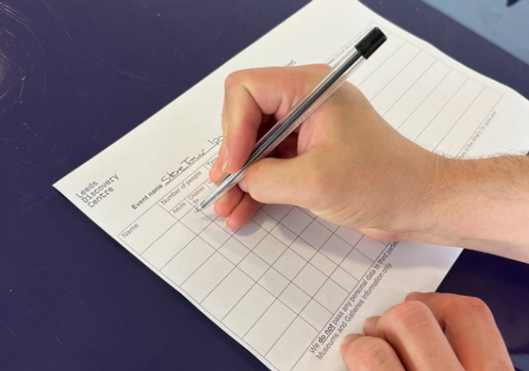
- Is the black pen cap out past 100 mm from the camera?
Options: No | Yes
- Yes
- Is the camera more than 840 mm away from the pen?
Options: No | Yes
- No
- How far does the spot at pixel <211, 61> lie from the point of view of this shot?
Options: 500 mm | 1580 mm | 889 mm
- 500 mm
- Which one is more distant from the lens: the spot at pixel <414, 226> or the spot at pixel <180, 67>?
Options: the spot at pixel <414, 226> | the spot at pixel <180, 67>
- the spot at pixel <180, 67>
